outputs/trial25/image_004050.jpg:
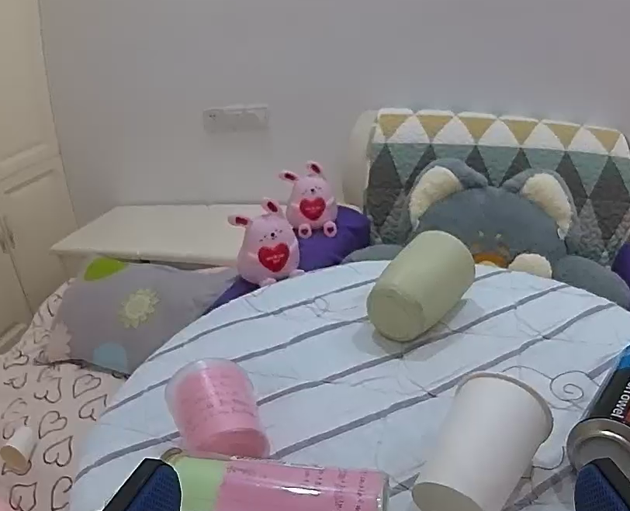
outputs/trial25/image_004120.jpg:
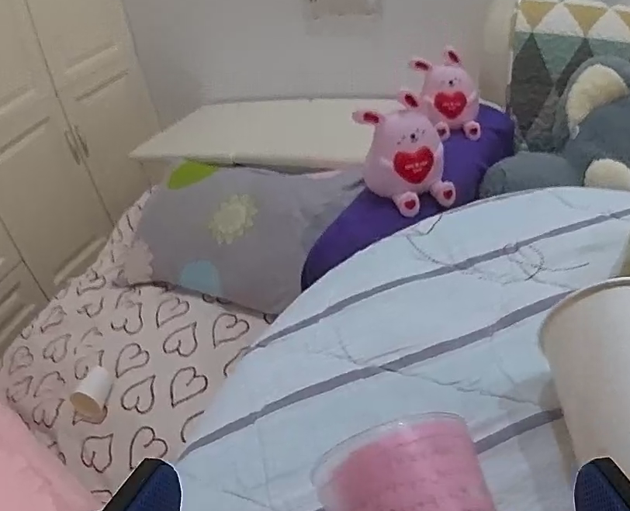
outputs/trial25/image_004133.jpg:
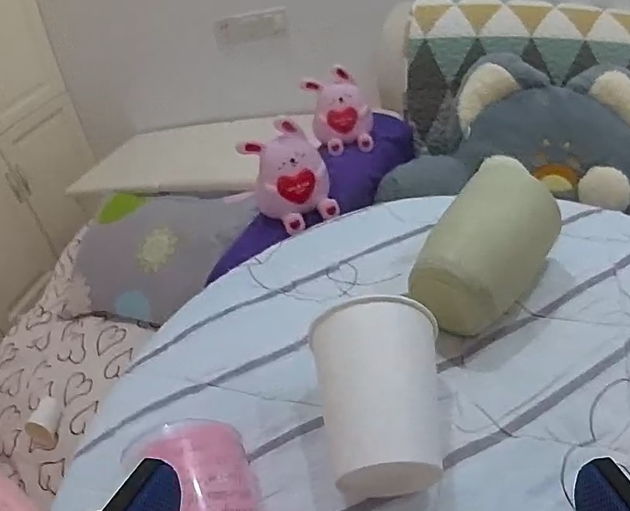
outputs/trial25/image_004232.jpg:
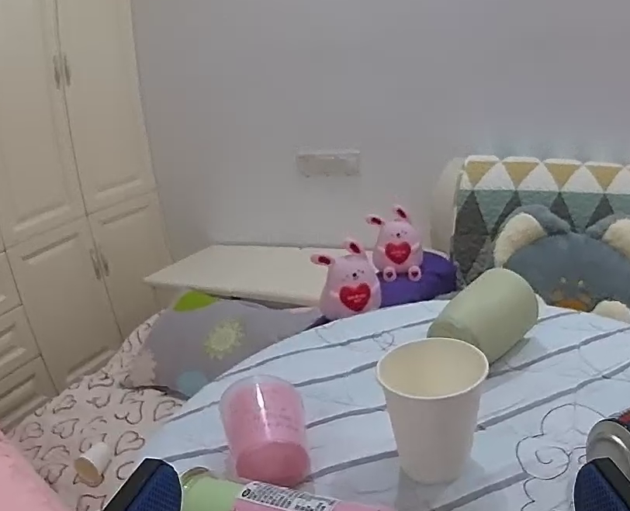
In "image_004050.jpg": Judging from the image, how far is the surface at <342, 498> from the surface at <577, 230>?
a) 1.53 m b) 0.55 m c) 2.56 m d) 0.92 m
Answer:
d
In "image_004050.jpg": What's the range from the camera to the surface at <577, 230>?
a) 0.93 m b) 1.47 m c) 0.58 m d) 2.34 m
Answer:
a
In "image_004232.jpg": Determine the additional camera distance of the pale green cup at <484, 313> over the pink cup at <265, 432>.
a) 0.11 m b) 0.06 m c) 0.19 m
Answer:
a
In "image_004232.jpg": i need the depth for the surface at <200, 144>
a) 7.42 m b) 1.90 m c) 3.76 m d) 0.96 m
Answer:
b
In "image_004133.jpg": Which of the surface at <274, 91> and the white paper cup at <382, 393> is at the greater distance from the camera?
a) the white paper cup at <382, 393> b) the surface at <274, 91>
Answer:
b
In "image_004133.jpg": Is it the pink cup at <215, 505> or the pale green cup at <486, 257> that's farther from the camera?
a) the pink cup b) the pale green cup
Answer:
b
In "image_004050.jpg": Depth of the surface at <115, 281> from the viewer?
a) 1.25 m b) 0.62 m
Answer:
a
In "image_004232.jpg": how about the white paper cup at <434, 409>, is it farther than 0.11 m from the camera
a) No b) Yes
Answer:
b
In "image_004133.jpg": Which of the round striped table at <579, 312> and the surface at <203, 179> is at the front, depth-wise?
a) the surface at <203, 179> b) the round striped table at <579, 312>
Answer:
b
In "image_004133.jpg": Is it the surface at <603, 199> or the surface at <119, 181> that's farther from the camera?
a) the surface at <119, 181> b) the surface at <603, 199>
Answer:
a
